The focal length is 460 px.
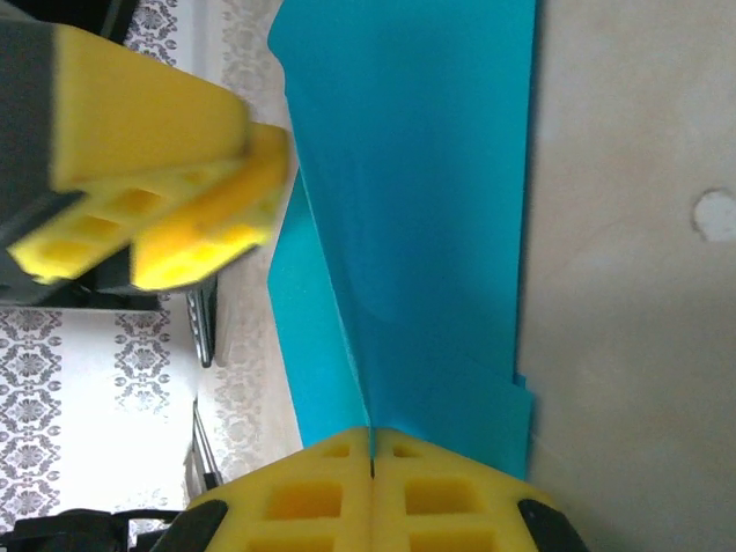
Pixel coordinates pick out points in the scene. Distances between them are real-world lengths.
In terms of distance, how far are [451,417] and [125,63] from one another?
9.9cm

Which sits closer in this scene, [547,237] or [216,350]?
[547,237]

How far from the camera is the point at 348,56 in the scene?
12.5cm

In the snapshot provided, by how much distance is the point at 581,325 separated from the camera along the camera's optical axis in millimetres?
69

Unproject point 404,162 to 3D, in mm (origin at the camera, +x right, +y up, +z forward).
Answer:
(8, 26, 105)

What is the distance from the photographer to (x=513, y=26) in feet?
0.26

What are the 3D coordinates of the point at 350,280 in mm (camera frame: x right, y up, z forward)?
(-5, -1, 120)

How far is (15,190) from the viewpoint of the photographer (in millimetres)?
88

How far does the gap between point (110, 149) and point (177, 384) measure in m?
0.64

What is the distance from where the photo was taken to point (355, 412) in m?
0.13

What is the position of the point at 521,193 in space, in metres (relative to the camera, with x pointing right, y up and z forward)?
(0.027, 0.014, 0.079)

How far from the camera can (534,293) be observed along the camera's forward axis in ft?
0.25

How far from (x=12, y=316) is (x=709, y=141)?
716mm

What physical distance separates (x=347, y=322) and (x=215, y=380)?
1.252ft

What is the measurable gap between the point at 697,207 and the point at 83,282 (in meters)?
0.15

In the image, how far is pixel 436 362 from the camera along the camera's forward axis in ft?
0.32

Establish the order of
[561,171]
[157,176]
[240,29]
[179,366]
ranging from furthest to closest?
1. [179,366]
2. [240,29]
3. [157,176]
4. [561,171]

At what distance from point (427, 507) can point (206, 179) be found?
79mm

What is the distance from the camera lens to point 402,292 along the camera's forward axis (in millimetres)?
106

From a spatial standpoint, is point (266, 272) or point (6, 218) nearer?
point (6, 218)

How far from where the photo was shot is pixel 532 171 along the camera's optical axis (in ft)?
0.26

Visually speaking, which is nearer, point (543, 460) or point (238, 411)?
point (543, 460)

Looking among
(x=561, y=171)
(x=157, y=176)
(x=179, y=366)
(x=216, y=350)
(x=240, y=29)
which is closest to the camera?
(x=561, y=171)
